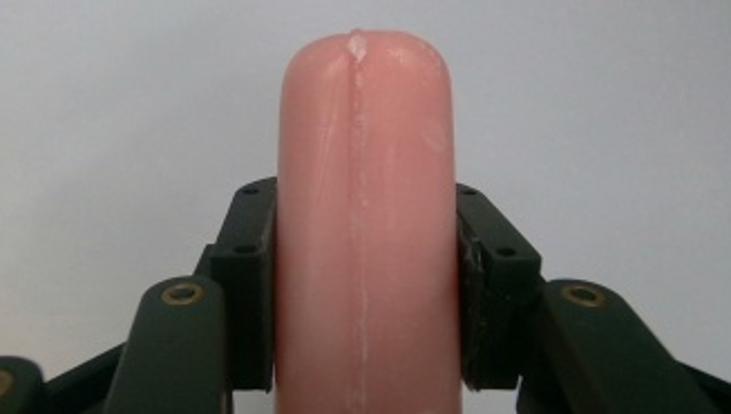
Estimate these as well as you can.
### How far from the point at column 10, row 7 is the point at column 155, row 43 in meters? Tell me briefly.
Somewhere around 0.068 m.

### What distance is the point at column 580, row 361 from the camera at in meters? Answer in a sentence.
It's about 0.063 m away.

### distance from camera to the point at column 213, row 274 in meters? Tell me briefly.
0.077 m.

